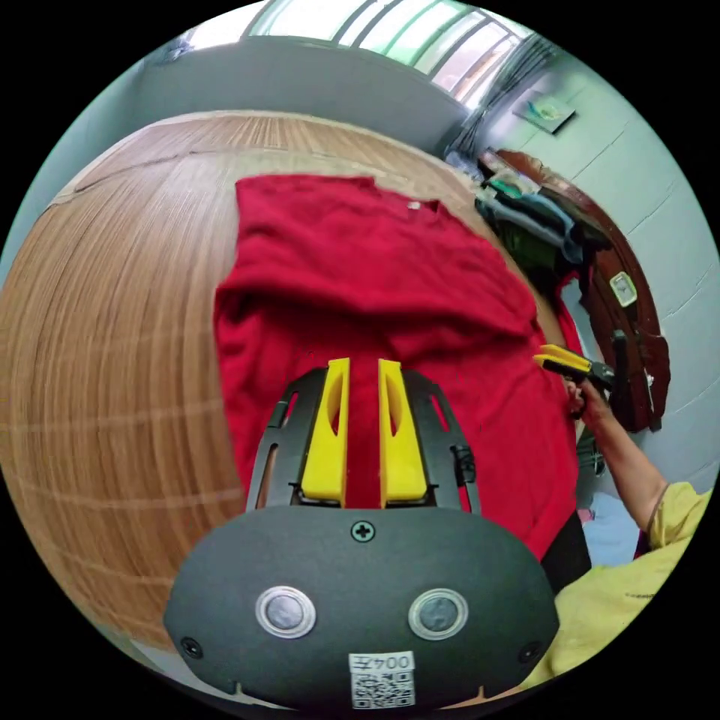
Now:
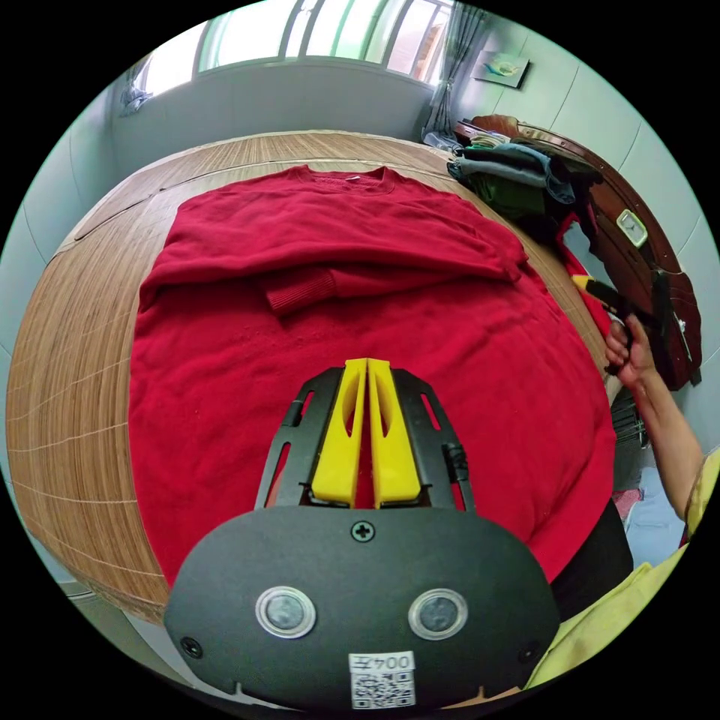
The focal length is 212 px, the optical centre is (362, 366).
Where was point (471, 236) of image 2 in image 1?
[506, 296]
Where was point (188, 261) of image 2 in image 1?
[300, 276]
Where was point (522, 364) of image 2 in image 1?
[529, 411]
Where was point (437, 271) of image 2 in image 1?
[490, 333]
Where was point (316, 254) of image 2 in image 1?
[429, 312]
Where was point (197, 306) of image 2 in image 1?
[309, 334]
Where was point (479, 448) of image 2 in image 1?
[507, 471]
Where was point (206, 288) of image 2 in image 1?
[315, 313]
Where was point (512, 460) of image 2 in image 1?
[521, 479]
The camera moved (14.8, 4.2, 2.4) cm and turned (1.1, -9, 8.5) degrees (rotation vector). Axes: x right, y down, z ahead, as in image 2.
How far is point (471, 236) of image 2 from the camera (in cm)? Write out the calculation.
Same point in image 1: (506, 296)
Lens distortion: too large to triangulate
Depth by eye ~ 31.6 cm
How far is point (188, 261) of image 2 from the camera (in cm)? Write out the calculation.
Same point in image 1: (300, 276)
Lens distortion: too large to triangulate
Depth by eye ~ 16.5 cm
